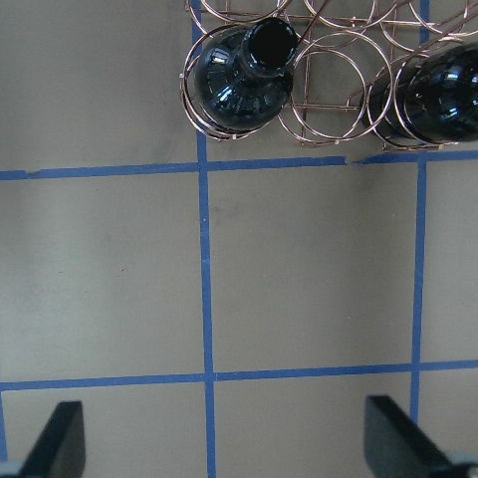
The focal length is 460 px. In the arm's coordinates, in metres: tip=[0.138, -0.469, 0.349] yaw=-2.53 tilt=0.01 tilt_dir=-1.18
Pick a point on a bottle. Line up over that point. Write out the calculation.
Bottle: pixel (256, 95)
Where the gripper would land: (198, 264)
Gap right in the image ≈ 0.036 m
Gap up in the image ≈ 0.141 m
Image right, in the arm's axes = (cos(yaw), sin(yaw)) = (cos(-2.53), sin(-2.53)) = (-0.819, -0.574)
Image up, in the arm's axes = (-sin(yaw), cos(yaw)) = (0.574, -0.819)
Move = gap right * image right + gap up * image up = 0.036 * (-0.819, -0.574) + 0.141 * (0.574, -0.819) = (0.051, -0.136) m
New position = tip + move = (0.138, -0.469) + (0.051, -0.136) = (0.189, -0.605) m
Distance to move = sqrt(0.051^2 + (-0.136)^2) = 0.145 m
Already lined up (within 0.02 m)? 0.145 >= 0.02, so no
